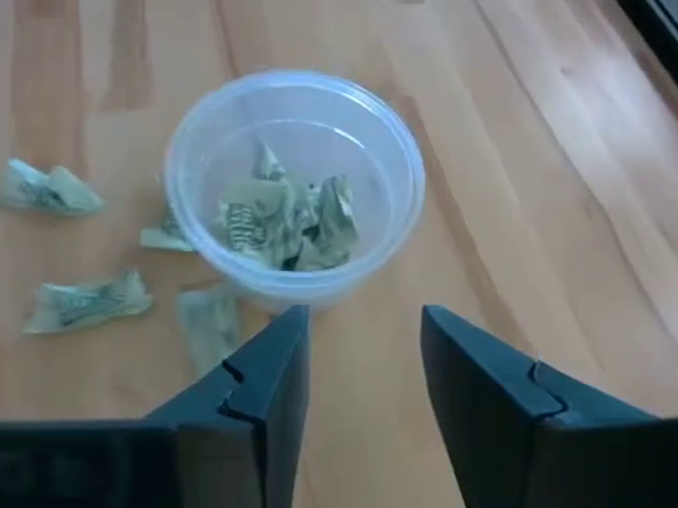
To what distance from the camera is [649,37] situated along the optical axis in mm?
390

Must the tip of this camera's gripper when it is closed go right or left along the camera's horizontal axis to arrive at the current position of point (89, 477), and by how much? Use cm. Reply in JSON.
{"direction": "left", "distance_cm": 2.8}

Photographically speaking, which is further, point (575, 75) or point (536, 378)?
point (575, 75)

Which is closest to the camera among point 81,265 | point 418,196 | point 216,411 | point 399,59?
point 216,411

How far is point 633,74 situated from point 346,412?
355 mm

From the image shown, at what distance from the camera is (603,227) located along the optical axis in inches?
11.94

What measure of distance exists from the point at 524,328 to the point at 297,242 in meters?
0.143

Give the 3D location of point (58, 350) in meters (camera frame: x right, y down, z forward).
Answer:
(-0.139, 0.048, 0.225)

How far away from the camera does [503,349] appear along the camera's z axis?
0.080 metres

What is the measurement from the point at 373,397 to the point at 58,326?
16.1 centimetres

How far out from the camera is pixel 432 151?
31.1 cm

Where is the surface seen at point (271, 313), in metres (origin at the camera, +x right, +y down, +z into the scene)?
(-0.036, 0.032, 0.248)

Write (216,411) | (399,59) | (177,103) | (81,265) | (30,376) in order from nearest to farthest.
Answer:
1. (216,411)
2. (30,376)
3. (81,265)
4. (177,103)
5. (399,59)

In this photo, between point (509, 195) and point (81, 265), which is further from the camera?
point (509, 195)

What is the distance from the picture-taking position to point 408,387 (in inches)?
9.52

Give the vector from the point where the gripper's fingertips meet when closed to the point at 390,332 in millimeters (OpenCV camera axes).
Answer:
(19, 25, 144)

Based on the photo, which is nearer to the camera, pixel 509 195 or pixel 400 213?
pixel 400 213

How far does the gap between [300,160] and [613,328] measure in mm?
208

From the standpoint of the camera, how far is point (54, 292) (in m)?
0.230

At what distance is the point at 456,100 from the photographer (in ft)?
1.095

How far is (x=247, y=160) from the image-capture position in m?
0.230

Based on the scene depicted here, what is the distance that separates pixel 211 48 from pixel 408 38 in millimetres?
150

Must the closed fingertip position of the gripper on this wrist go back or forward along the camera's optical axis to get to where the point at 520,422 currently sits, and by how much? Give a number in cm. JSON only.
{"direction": "back", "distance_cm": 4.8}

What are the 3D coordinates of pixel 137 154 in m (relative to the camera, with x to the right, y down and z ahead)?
(-0.123, -0.061, 0.279)

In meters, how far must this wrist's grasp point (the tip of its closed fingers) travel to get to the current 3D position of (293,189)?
0.131

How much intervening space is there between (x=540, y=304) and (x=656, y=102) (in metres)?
0.217

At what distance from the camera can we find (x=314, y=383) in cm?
23.6
